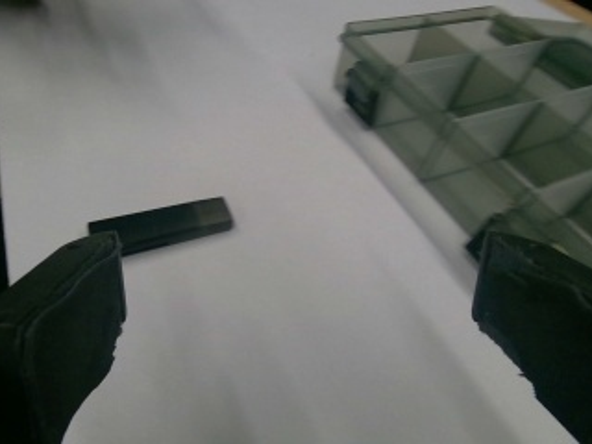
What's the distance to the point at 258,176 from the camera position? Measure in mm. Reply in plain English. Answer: Along the camera's viewing axis, the point at 258,176 is 211 mm out.
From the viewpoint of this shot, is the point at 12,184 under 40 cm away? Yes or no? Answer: yes
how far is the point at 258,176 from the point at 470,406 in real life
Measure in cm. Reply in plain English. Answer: The straight-line distance between the point at 470,406 and the point at 258,176 is 13.8 cm.
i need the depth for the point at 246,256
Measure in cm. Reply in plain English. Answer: From the viewpoint of this photo, the point at 246,256 is 18.0 cm away.
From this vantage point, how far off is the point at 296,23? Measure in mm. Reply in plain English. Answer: The estimated depth of the point at 296,23 from the camera is 326 mm.
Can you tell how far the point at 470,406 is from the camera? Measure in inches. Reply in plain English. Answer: In this image, the depth of the point at 470,406 is roughly 6.1 in.
